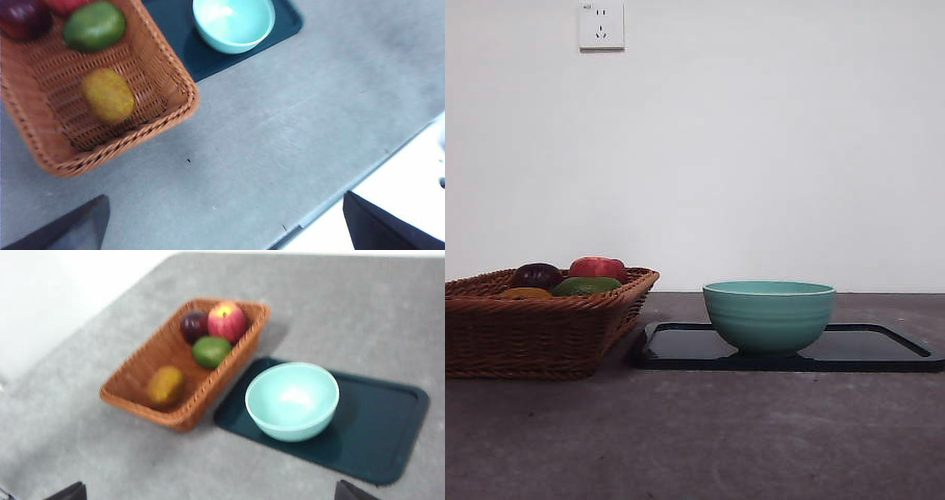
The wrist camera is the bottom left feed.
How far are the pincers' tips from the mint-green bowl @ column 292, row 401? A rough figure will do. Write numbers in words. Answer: Sixteen inches
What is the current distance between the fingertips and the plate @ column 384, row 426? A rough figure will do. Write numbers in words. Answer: Fifteen inches
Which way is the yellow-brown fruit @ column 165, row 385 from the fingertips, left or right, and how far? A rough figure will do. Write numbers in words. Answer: Three inches left
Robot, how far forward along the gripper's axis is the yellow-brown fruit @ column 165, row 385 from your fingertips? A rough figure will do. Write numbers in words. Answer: Sixteen inches
